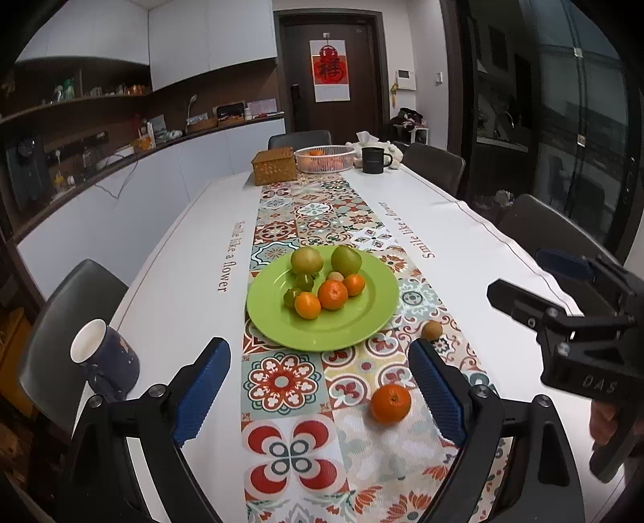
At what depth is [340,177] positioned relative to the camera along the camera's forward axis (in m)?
0.86

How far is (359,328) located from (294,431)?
0.15 meters

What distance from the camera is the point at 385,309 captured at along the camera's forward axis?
316mm

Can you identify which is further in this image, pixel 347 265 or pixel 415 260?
pixel 415 260

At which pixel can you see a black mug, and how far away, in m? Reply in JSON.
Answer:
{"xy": [374, 160], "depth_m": 0.838}

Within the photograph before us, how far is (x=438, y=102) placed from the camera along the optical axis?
4.943 feet

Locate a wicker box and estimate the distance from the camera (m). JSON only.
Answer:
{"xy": [275, 165], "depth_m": 0.828}

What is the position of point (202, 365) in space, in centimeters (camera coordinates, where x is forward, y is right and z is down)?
(8.8, -4.7, 3.7)

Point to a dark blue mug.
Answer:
(106, 364)

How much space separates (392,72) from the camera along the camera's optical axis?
1.64 m

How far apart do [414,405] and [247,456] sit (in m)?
0.18

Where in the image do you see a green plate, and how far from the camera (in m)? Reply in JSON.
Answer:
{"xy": [362, 322], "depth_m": 0.308}

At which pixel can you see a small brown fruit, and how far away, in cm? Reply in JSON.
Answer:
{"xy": [432, 330], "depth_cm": 27.7}

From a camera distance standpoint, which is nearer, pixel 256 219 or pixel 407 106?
pixel 256 219

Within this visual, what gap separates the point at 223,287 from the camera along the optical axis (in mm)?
412

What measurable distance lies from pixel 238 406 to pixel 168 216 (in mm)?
1594

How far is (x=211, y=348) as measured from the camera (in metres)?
0.10

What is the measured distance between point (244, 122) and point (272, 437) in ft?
6.53

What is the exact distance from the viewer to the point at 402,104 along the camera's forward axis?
1841 millimetres

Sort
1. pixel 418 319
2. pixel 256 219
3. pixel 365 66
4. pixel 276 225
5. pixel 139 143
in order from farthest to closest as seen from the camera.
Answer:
pixel 365 66 → pixel 139 143 → pixel 256 219 → pixel 276 225 → pixel 418 319

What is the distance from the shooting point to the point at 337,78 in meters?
1.79

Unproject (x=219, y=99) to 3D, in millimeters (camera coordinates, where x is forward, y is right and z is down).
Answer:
(1606, -847, -1481)
